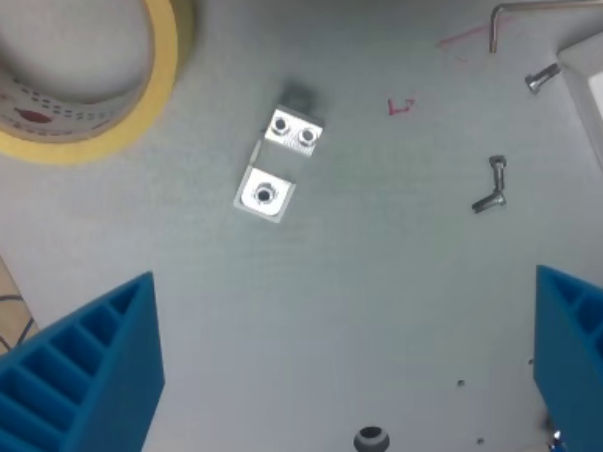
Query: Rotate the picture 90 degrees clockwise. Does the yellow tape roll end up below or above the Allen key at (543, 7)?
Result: above
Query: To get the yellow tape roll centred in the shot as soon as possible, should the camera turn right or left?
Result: left
